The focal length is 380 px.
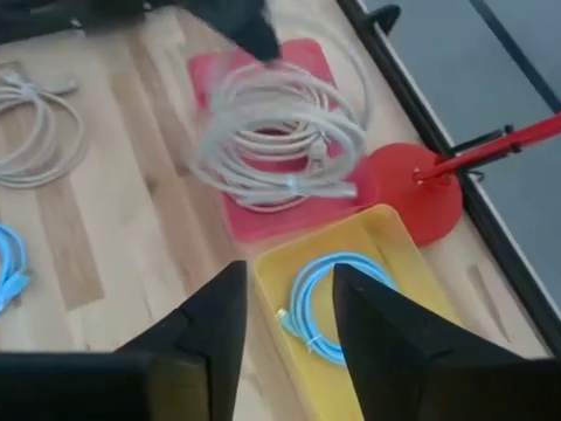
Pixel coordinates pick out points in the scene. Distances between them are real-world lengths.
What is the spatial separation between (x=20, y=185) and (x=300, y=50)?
415mm

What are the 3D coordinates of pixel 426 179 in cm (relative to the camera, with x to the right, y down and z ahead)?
(18.0, -3.9, 48.4)

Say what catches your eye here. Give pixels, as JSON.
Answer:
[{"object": "light blue coil", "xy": [331, 298]}]

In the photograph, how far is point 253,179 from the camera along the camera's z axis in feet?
1.355

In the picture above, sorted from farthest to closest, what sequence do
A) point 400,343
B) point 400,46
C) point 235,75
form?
1. point 400,46
2. point 235,75
3. point 400,343

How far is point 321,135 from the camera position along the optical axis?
47.6 centimetres

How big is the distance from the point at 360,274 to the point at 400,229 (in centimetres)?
39.2

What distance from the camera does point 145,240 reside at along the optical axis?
0.467 metres

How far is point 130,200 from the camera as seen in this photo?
48.1 centimetres

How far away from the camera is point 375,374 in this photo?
0.077 m

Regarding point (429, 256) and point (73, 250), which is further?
point (429, 256)

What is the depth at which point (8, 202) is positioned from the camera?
0.453 meters

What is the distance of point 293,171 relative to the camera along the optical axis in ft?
1.731

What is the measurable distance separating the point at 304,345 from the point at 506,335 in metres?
0.267

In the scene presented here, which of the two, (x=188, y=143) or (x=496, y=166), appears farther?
(x=496, y=166)

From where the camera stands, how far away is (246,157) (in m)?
0.504

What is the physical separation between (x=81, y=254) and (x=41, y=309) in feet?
0.246

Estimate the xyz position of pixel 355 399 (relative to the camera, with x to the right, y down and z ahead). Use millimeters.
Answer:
(87, 220, 446)
